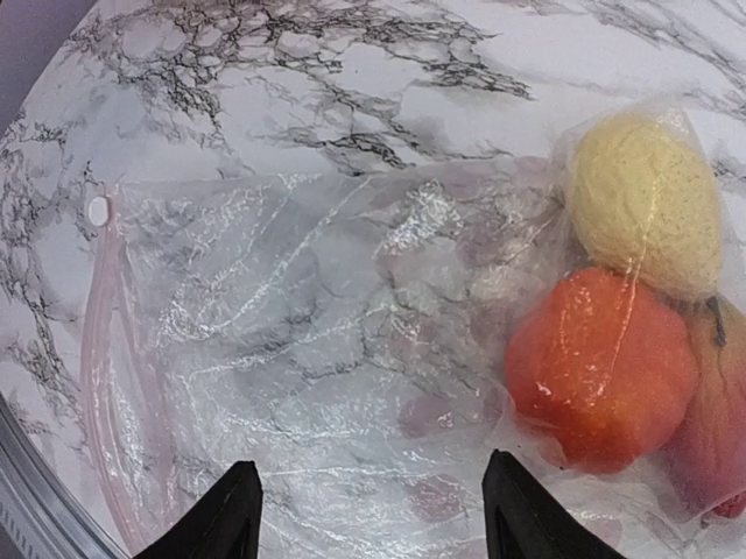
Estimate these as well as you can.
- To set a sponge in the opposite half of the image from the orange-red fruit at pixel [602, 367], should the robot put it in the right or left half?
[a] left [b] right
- a
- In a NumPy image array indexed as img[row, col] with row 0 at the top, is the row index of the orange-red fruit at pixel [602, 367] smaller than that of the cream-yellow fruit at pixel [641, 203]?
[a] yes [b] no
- b
